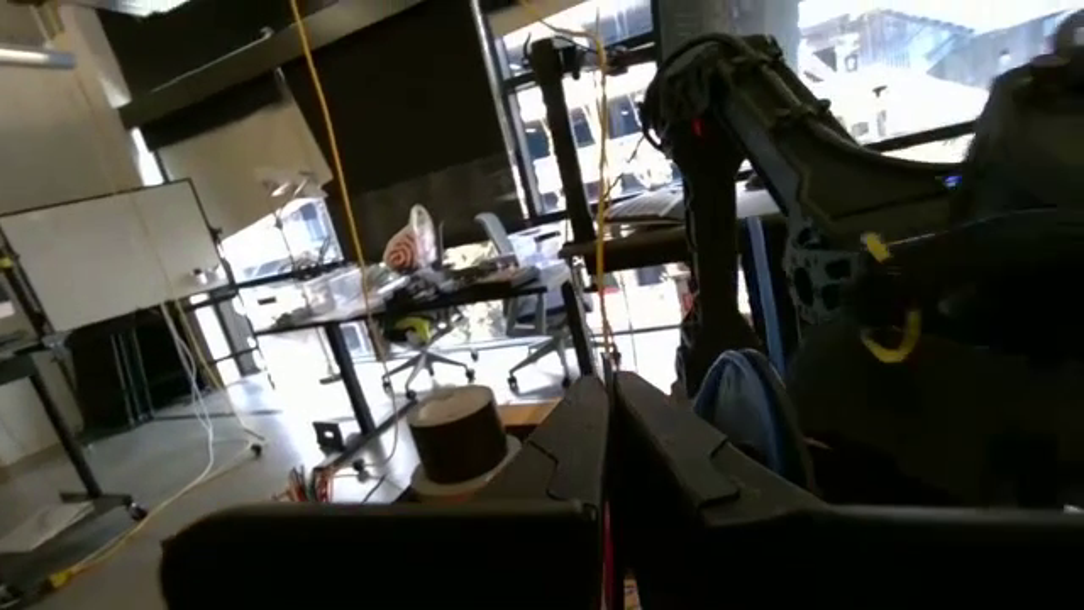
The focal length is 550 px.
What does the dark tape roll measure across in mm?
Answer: 96
